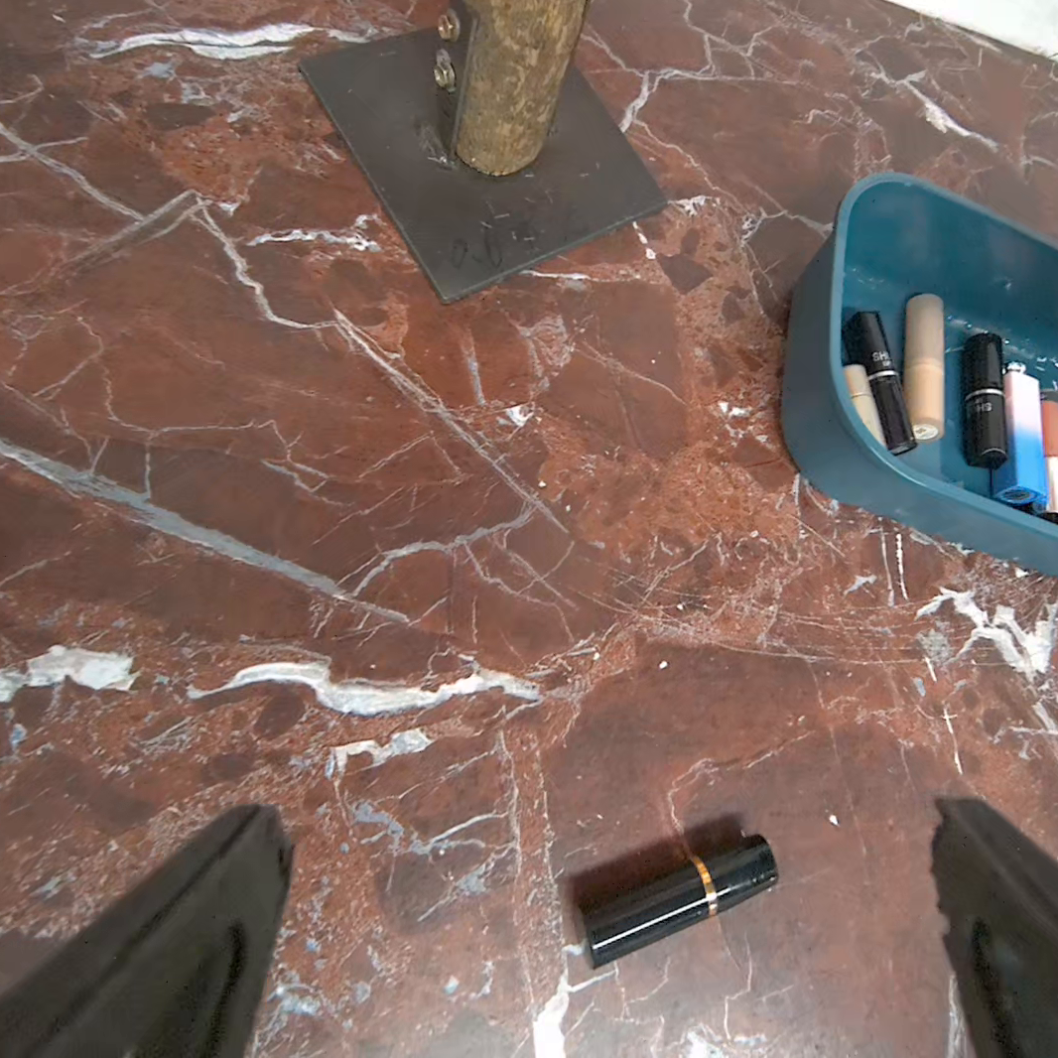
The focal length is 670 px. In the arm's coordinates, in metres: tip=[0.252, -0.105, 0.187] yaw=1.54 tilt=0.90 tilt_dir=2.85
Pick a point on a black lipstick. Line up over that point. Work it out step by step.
Black lipstick: at (680, 897)
Where the gripper would land: (458, 783)
Offset right in the image ≈ 0.082 m
Offset up in the image ≈ -0.036 m
Image right, in the arm's axes = (cos(yaw), sin(yaw)) = (cos(1.54), sin(1.54)) = (0.031, 1.000)
Image up, in the arm's axes = (-sin(yaw), cos(yaw)) = (-1.000, 0.031)
Move = offset right * image right + offset up * image up = 0.082 * (0.031, 1.000) + (-0.036) * (-1.000, 0.031) = (0.039, 0.081) m
Target = tip + move = (0.252, -0.105) + (0.039, 0.081) = (0.291, -0.024) m
Length of the move = sqrt(0.039^2 + 0.081^2) = 0.090 m
Lined up before moving (within 0.02 m)? 0.090 >= 0.02, so no
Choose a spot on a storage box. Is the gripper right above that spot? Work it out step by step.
Storage box: at (820, 402)
Where the gripper would land: (458, 783)
Offset right in the image ≈ 0.145 m
Offset up in the image ≈ 0.148 m
Image right, in the arm's axes = (cos(yaw), sin(yaw)) = (cos(1.54), sin(1.54)) = (0.031, 1.000)
Image up, in the arm's axes = (-sin(yaw), cos(yaw)) = (-1.000, 0.031)
Move = offset right * image right + offset up * image up = 0.145 * (0.031, 1.000) + 0.148 * (-1.000, 0.031) = (-0.144, 0.150) m
Target = tip + move = (0.252, -0.105) + (-0.144, 0.150) = (0.108, 0.045) m
Length of the move = sqrt((-0.144)^2 + 0.150^2) = 0.208 m
Lined up (within 0.02 m)? 0.208 >= 0.02, so no
